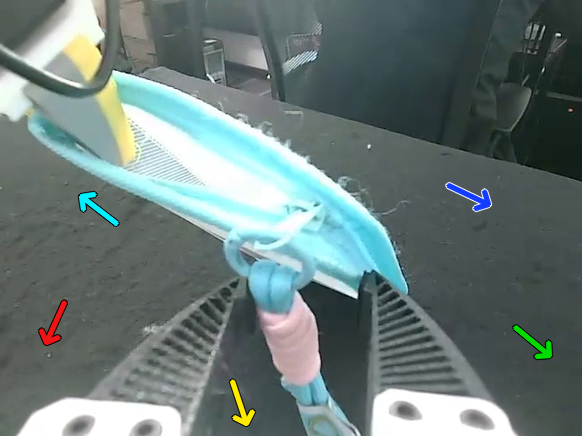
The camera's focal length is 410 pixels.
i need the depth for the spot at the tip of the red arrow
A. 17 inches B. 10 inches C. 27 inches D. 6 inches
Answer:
B.
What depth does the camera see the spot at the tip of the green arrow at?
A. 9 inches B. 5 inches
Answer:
A.
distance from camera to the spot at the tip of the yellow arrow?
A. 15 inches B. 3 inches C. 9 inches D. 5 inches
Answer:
C.
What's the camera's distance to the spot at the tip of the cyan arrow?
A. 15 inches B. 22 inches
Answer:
A.
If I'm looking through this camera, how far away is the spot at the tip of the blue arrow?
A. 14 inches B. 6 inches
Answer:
A.
